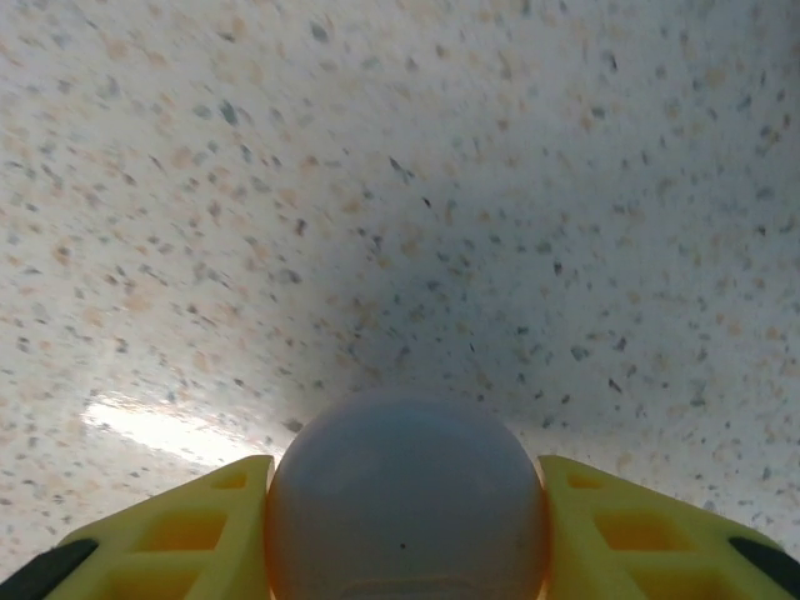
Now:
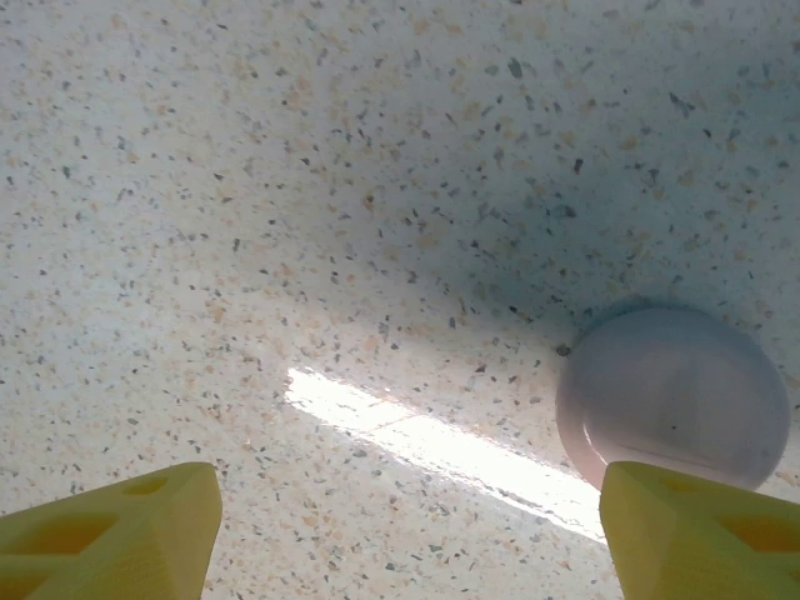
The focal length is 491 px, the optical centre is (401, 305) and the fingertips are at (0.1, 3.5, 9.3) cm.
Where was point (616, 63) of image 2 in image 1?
[336, 119]
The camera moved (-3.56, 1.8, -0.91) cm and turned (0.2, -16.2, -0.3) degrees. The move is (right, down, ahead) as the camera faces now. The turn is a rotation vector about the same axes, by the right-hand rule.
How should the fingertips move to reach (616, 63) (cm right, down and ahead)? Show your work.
Same point in image 1: (336, 119)
Lens distortion: small
With the camera's turn undone = (336, 119) rotated by (-0.2, 16.2, 0.3) degrees = (477, 120)
Shift in x = 477 - 616 = -139 px
Pixels from centre = 477 - 401 = 76 px
Depth = (focal length * move right - pixels from centre * move ahead) / shift = (491 * (-3.56) - 76 * (-0.91)) / (-139) = (-1747.96 - (-69.16)) / (-139) = -1678.8 / (-139) = 12.1 cm
Right of the camera = (x - centre x) * depth / focal length = (616 - 401) * 12.1 / 491 = 5.3 cm
Down from the camera = (y - centre y) * depth / focal length = (63 - 305) * 12.1 / 491 = -6.0 cm
From the fingertips = (right, down, depth) - fingertips = (5.3, -6.0, 12.1) - (0.1, 3.5, 9.3) = (5.2, -9.5, 2.8) cm
Between the fingers? no
